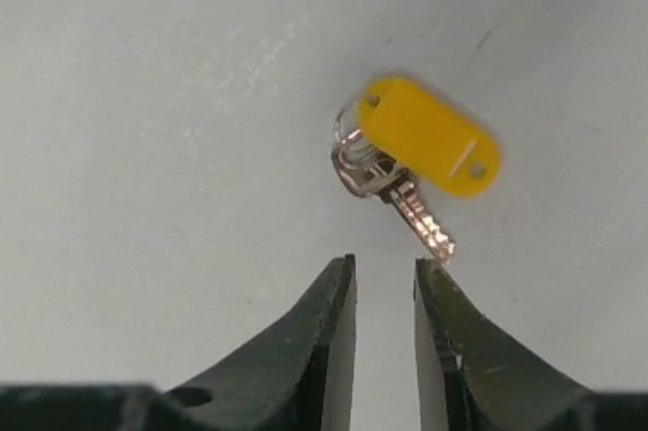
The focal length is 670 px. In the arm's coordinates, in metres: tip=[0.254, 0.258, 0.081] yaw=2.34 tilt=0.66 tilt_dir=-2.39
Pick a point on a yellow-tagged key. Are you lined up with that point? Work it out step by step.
Yellow-tagged key: pixel (406, 122)
Going straight down, the gripper lands at: (383, 202)
Gap right in the image: about 0.007 m
Gap up in the image: about 0.026 m
Image right, in the arm's axes = (cos(yaw), sin(yaw)) = (cos(2.34), sin(2.34)) = (-0.696, 0.718)
Image up, in the arm's axes = (-sin(yaw), cos(yaw)) = (-0.718, -0.696)
Move = gap right * image right + gap up * image up = 0.007 * (-0.696, 0.718) + 0.026 * (-0.718, -0.696) = (-0.024, -0.013) m
Target = tip + move = (0.254, 0.258) + (-0.024, -0.013) = (0.230, 0.245) m
Distance to move = sqrt((-0.024)^2 + (-0.013)^2) = 0.027 m
Lined up (within 0.02 m)? 0.027 >= 0.02, so no
